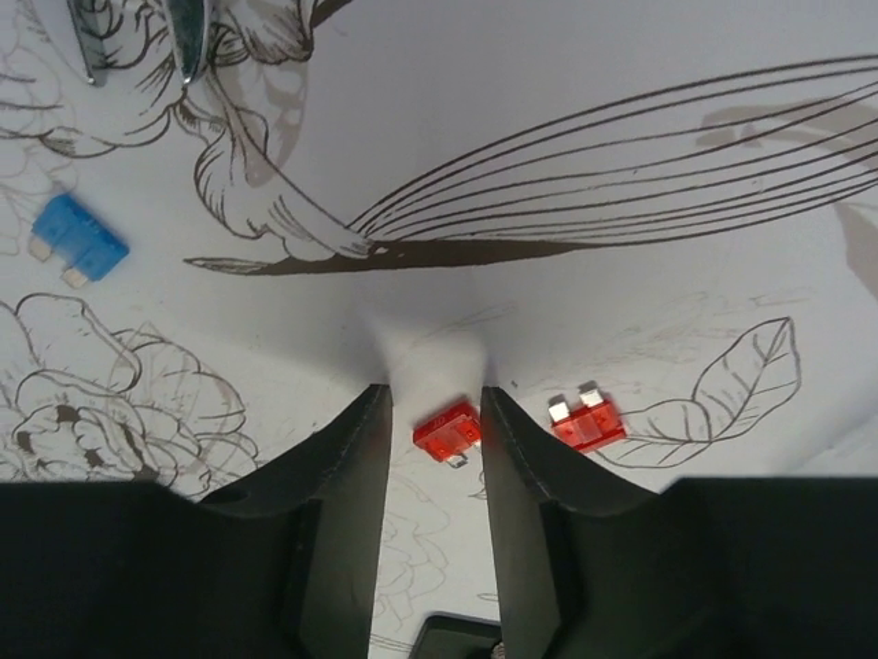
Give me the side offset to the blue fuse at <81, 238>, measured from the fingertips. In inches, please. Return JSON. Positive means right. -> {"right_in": -3.1}
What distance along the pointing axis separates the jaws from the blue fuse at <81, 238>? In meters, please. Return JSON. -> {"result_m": 0.017}
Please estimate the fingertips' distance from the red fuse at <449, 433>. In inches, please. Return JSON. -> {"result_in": 0.6}
